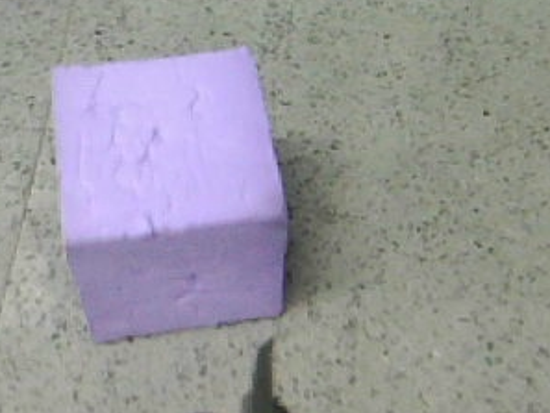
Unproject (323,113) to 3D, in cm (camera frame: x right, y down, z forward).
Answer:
(1.7, -3.3, 32.5)

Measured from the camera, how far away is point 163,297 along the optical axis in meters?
0.256

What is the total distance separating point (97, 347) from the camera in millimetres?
273

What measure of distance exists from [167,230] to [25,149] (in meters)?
0.106

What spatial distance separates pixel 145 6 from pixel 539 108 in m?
0.151

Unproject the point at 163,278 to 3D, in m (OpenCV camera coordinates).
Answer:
(-0.031, 0.020, 0.249)

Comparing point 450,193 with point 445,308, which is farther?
point 450,193

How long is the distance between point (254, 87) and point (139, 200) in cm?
4.8

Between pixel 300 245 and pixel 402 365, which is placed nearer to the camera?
pixel 402 365

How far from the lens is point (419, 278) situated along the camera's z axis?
0.290 m

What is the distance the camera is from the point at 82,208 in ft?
0.756

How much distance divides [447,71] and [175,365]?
149 mm

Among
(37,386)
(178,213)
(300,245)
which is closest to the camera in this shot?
(178,213)

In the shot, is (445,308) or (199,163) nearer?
(199,163)

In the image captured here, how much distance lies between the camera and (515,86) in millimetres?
334

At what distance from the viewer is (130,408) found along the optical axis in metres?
0.263

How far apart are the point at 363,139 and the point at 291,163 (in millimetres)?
27

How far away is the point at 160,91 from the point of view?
0.829ft

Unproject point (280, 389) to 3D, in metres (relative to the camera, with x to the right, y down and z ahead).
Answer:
(0.002, 0.054, 0.268)

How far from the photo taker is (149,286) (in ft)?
0.820

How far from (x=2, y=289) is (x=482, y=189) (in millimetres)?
160

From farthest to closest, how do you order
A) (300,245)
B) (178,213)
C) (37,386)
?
(300,245), (37,386), (178,213)

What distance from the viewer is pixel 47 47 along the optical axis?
33.9 centimetres
